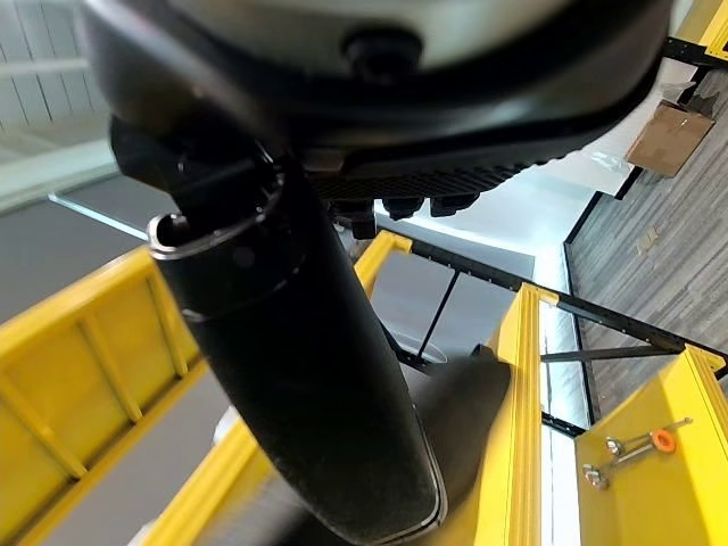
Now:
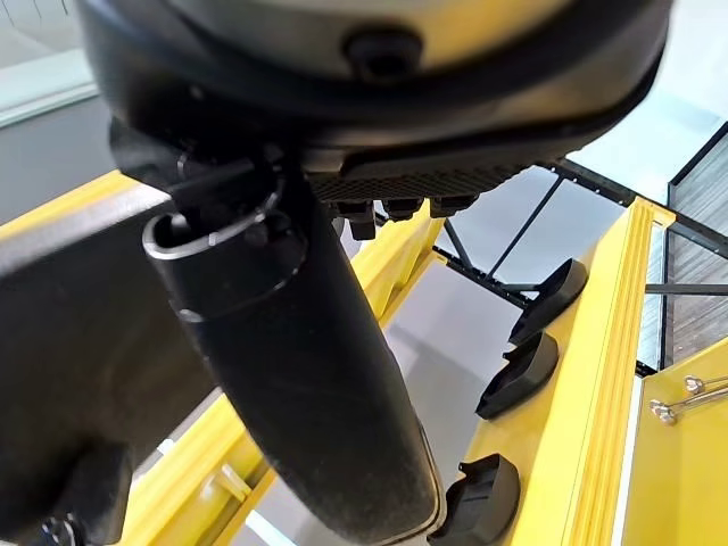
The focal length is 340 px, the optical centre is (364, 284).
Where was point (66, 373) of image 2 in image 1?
out of view
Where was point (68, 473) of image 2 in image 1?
out of view
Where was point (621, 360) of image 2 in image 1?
[521, 467]
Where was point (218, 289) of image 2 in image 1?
on the gripper
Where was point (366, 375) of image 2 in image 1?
on the gripper
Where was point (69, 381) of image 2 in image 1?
out of view
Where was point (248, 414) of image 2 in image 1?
on the gripper
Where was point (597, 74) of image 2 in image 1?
on the gripper
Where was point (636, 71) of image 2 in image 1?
on the gripper
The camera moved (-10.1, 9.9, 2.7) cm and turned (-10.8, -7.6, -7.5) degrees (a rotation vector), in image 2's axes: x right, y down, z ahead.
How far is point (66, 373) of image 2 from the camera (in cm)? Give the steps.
In image 1: out of view, so can't triangulate
Depth by eye: about 13.9 cm
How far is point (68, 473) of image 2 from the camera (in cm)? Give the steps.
In image 1: out of view, so can't triangulate
Depth by eye: about 14.9 cm
